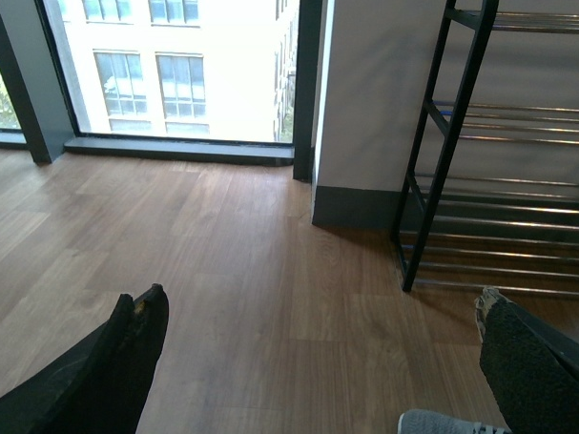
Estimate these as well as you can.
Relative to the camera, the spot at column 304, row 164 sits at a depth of 114.9 cm.
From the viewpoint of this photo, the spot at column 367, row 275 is 81.1 cm away.
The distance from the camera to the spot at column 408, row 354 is 65.4 cm.
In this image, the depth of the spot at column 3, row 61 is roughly 107.9 cm.
